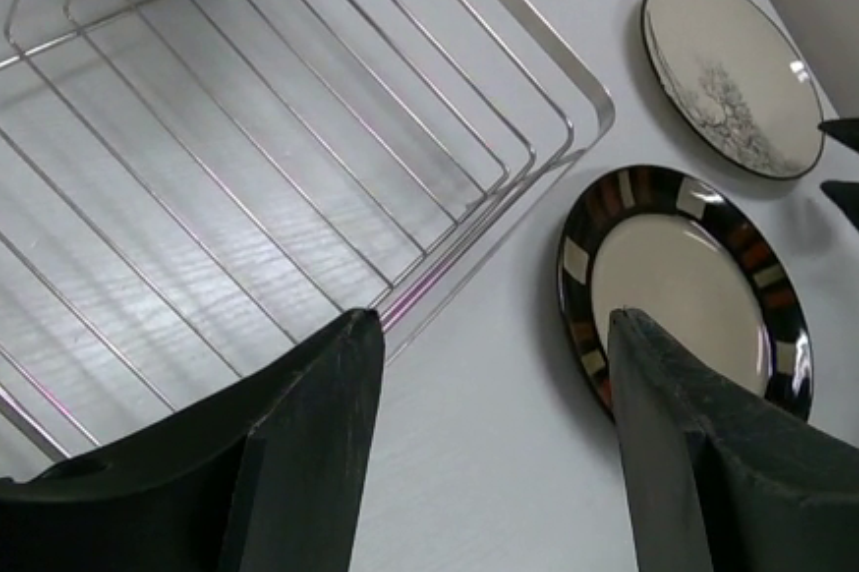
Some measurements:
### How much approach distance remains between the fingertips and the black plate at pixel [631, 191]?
11.1 inches.

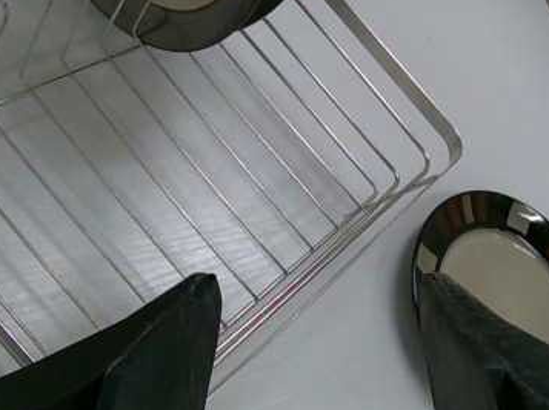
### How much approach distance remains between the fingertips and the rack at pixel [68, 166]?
7.3 inches.

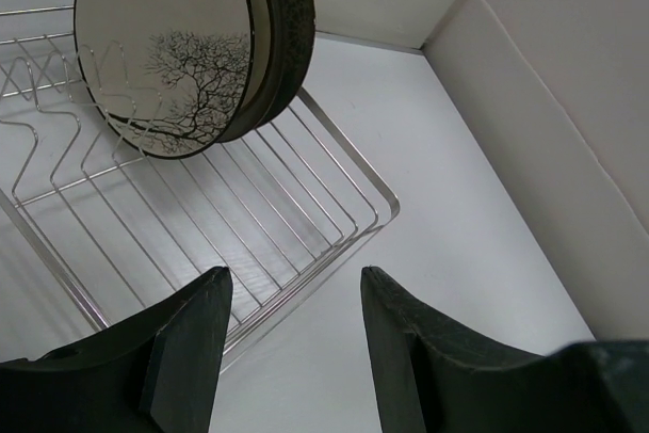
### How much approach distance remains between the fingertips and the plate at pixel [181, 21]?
11.4 inches.

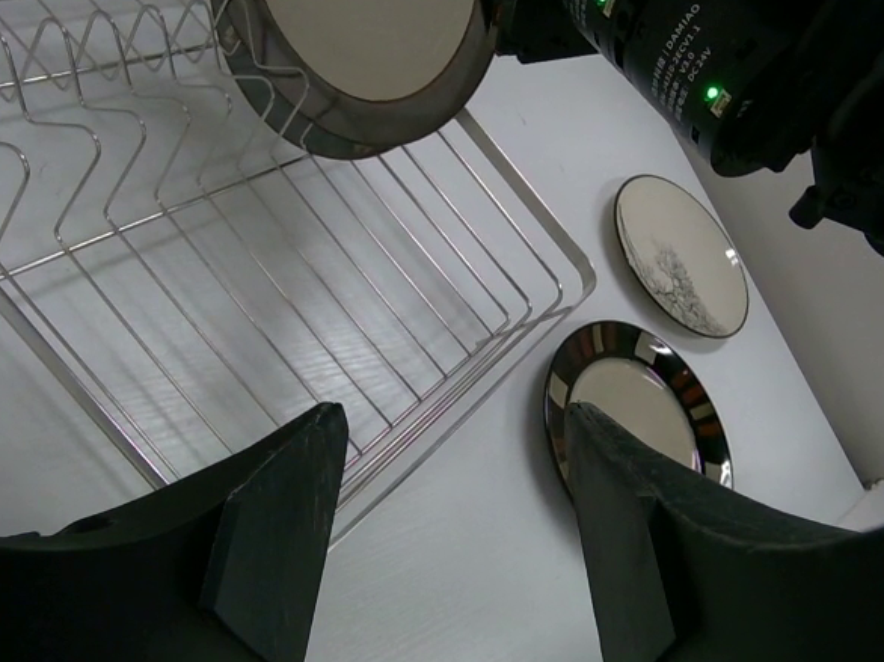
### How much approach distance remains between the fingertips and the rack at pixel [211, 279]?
7.5 inches.

